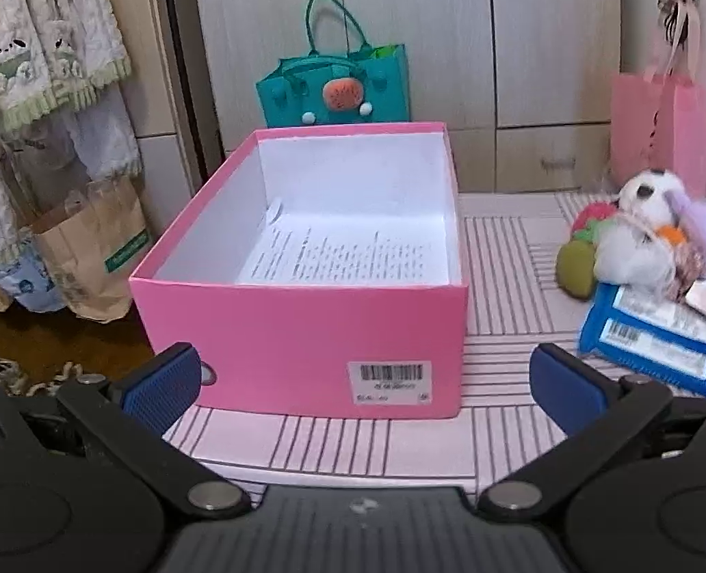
Q1. Could you check which is nearer to the camera, the spot at pixel (253,230) or the spot at pixel (517,124)?
A1. the spot at pixel (253,230)

Q2. How far does the camera sit from the spot at pixel (447,318)?
A2. approx. 27.5 centimeters

Q3. Give the depth of the spot at pixel (646,486) relative to the camera.
A3. approx. 5.6 centimeters

Q4. Could you tell me how far apart the spot at pixel (253,230) and the spot at pixel (302,420) really are?
A4. approx. 24.9 centimeters

